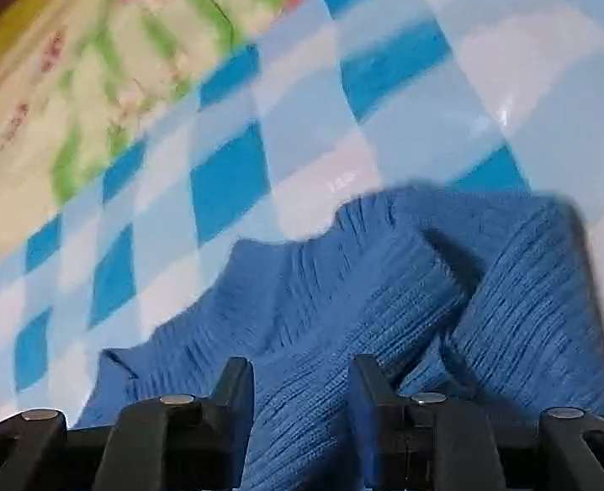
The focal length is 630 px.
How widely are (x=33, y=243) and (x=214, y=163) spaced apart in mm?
245

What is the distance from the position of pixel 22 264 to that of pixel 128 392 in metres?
0.257

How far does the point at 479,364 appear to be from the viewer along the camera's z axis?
169mm

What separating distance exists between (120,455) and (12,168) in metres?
0.608

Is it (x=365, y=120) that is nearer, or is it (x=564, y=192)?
(x=564, y=192)

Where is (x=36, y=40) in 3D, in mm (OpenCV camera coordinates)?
(-444, -339, 943)

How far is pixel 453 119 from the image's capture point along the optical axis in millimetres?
233

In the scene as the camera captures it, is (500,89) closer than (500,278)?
No

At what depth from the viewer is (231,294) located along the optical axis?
0.890 ft

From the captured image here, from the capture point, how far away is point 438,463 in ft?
0.255

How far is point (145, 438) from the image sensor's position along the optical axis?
0.275 feet

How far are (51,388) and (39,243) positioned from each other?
153mm

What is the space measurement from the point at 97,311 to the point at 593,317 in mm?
300

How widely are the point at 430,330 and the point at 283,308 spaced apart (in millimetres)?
85

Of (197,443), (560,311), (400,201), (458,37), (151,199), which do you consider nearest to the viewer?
(197,443)

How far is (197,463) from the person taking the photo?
0.092 meters

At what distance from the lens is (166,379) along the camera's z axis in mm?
281

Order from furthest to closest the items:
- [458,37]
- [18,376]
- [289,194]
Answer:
1. [18,376]
2. [289,194]
3. [458,37]

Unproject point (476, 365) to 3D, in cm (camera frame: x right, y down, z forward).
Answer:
(4.9, 3.4, 17.0)

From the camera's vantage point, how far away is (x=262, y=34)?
15.30 inches

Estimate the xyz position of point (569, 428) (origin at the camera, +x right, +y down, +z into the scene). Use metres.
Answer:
(0.039, 0.027, 0.083)

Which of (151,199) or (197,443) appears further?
(151,199)

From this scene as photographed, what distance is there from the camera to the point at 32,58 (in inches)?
36.43
